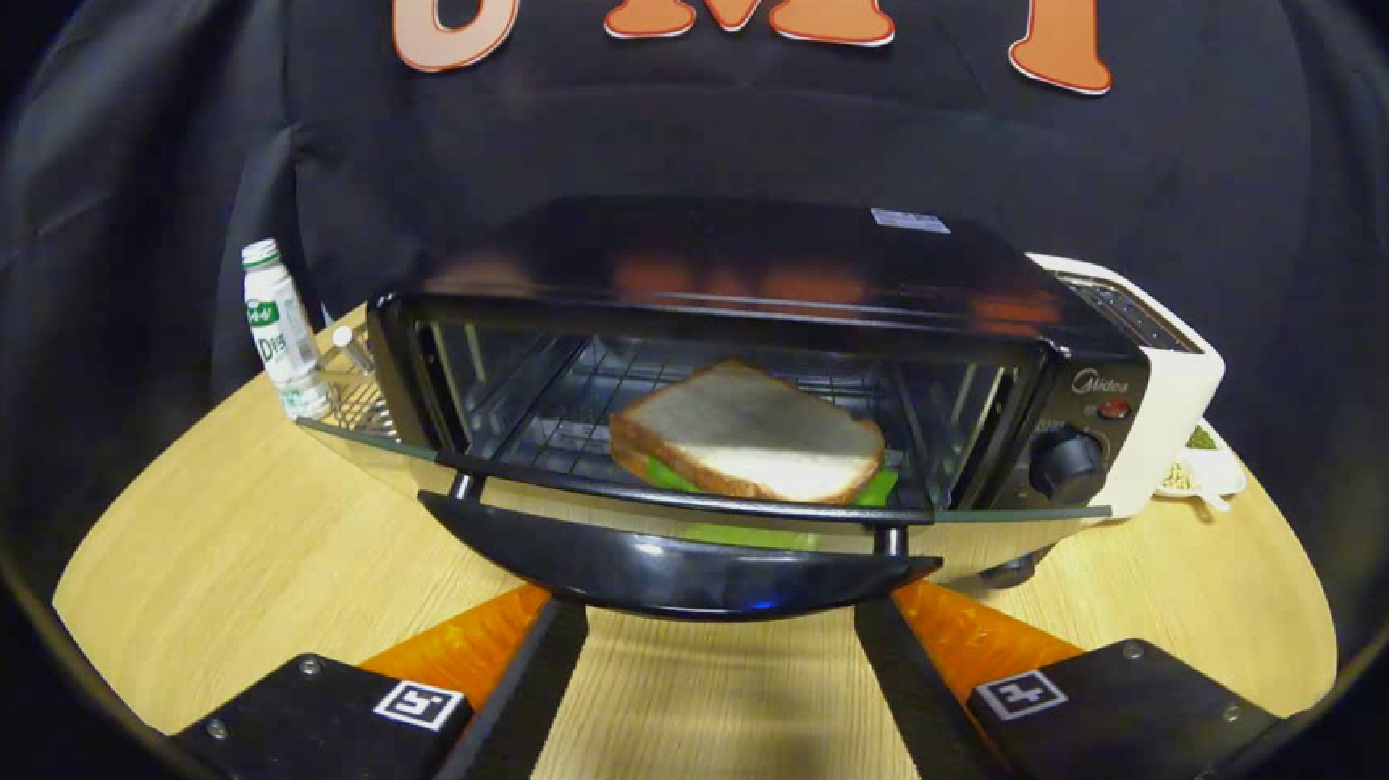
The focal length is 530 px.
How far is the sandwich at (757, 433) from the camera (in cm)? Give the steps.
Physical size: about 11.5 cm
Opposite edges: (622, 409), (882, 455)
Size in the image = sqrt((882 - 622)^2 + (455 - 409)^2) = 264 px
Distance = focal length * physical size / size in the image = 530 * 11.5 / 264 = 23.1 cm
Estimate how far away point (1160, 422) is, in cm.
24.5
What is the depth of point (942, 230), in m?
0.287
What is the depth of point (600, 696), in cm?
18.9
